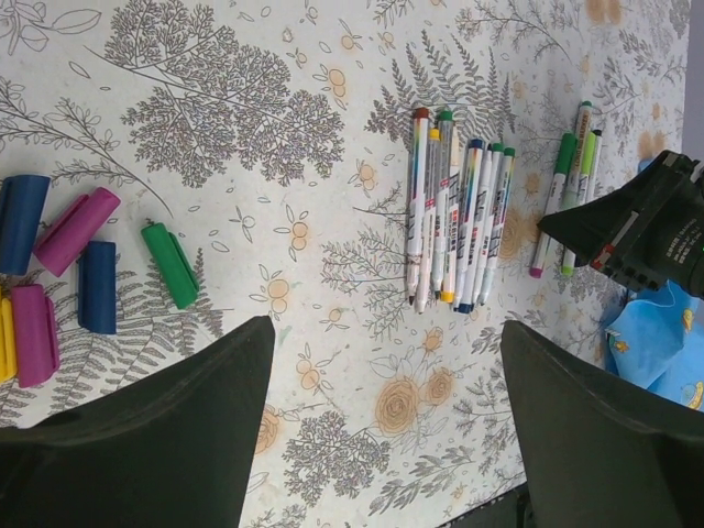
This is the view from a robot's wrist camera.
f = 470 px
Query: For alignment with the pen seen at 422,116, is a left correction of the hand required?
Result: nope
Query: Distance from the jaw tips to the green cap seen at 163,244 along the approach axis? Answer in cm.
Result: ~7.0 cm
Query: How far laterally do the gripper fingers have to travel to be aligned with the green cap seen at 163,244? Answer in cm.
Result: 10.8 cm left
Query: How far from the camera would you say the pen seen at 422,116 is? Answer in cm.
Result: ~32.2 cm
